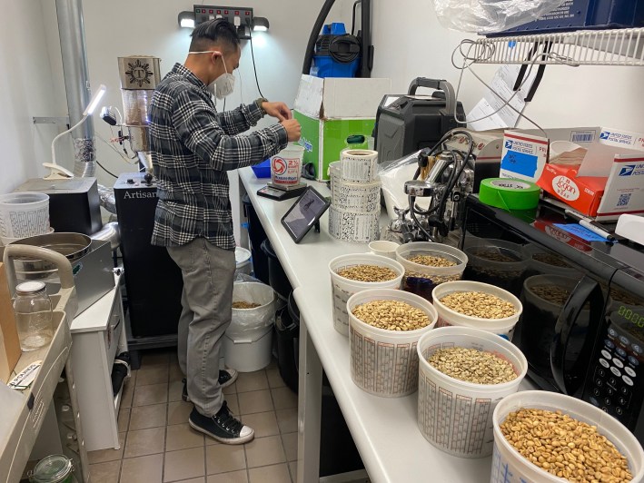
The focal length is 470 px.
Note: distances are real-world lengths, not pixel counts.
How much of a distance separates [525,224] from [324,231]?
0.90 meters

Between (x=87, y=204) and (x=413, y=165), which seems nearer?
(x=413, y=165)

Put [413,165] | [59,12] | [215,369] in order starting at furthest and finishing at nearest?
[59,12] → [215,369] → [413,165]

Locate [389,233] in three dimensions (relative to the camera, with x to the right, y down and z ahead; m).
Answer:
(0.21, -0.02, 1.49)

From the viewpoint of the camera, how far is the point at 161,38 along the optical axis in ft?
10.3

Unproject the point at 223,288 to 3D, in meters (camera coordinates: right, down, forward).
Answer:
(-0.39, 0.19, 1.88)

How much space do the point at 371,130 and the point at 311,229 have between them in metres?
0.81

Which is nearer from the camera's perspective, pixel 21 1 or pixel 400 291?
pixel 400 291

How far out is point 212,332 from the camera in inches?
75.5

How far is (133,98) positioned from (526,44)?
1871mm

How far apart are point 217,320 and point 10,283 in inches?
28.7

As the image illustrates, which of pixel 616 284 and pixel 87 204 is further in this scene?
pixel 87 204

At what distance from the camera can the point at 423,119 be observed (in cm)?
171

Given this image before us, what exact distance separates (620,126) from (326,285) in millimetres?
910

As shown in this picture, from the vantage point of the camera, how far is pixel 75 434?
1540mm

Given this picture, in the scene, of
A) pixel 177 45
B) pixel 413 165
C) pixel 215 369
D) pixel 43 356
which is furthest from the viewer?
pixel 177 45

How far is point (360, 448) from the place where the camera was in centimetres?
78

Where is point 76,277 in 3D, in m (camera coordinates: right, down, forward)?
(-0.91, 0.13, 1.75)

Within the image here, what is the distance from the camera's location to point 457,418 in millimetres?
706

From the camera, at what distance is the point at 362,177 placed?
150 centimetres

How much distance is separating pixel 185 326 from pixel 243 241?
1.28 meters

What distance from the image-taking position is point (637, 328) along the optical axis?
65cm

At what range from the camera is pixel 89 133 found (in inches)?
105
